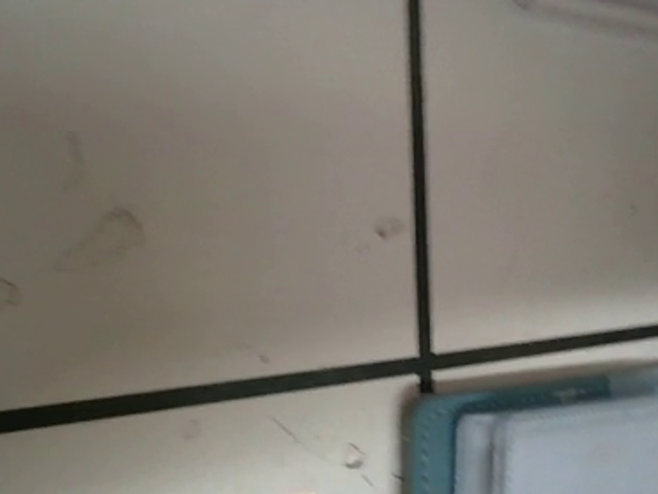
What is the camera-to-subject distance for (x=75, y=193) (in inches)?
4.87

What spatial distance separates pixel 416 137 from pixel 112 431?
3.33 inches

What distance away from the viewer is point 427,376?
152 mm

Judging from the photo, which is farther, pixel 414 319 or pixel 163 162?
pixel 414 319

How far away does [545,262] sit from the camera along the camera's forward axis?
166mm

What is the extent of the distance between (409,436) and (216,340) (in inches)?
1.89

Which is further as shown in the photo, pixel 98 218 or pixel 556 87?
pixel 556 87

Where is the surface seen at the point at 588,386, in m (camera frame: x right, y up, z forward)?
(0.064, -0.035, 0.168)

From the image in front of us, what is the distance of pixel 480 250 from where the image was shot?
0.518 feet

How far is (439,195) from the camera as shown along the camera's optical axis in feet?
0.503

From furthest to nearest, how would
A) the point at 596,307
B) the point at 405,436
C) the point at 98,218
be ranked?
the point at 596,307 → the point at 405,436 → the point at 98,218

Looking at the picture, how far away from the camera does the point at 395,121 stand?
149mm

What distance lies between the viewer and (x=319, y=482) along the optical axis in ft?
0.467

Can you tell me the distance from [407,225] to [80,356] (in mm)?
70

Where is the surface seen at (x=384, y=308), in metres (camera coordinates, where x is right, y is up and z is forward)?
(0.012, -0.013, 0.148)

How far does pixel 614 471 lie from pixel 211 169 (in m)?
0.118

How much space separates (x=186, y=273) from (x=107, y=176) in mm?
22

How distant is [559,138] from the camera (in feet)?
0.548

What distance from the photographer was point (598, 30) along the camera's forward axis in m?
0.172

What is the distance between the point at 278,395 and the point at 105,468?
34 millimetres

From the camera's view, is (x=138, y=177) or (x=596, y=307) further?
(x=596, y=307)

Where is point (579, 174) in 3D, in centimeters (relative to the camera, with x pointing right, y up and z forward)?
(6.2, 1.8, 17.0)

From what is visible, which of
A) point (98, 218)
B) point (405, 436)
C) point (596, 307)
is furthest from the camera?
point (596, 307)
